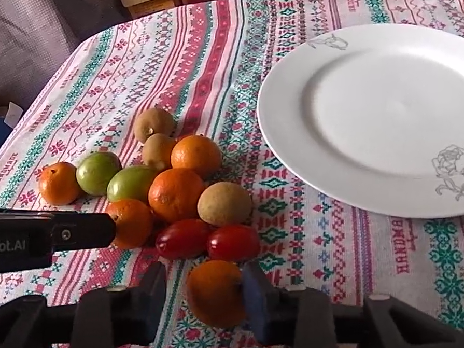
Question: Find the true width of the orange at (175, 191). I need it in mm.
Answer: Approx. 30 mm

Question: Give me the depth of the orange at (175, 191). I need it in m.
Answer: Approx. 0.218 m

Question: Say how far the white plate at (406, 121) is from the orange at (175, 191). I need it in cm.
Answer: Approx. 15.8 cm

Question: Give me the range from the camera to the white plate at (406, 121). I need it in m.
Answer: Approx. 0.229 m

